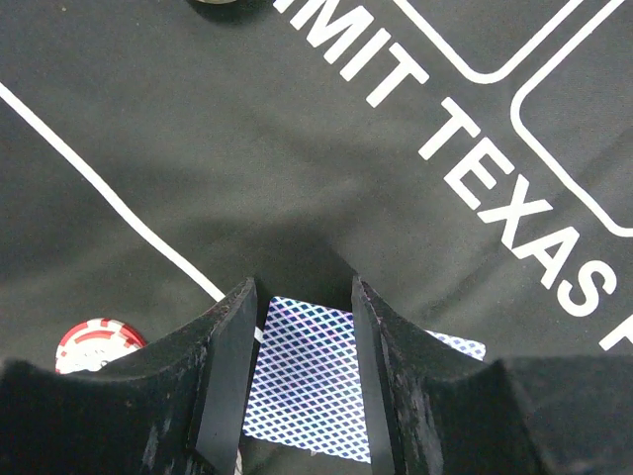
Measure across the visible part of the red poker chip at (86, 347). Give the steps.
Physical size ≈ 3.3 cm
Edge pixels: (55, 364), (130, 325)
Size in the image = √((130 - 55)² + (364 - 325)²) = 85 px
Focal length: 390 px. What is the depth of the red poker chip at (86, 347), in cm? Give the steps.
Distance = focal length · physical size / size in the image = 390 · 3.3 / 85 = 15.1 cm
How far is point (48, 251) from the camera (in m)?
0.155
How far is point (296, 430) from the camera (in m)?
0.161
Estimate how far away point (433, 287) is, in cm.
15.0
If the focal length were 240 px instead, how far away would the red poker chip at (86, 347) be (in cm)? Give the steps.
Distance = focal length · physical size / size in the image = 240 · 3.3 / 85 = 9.3 cm
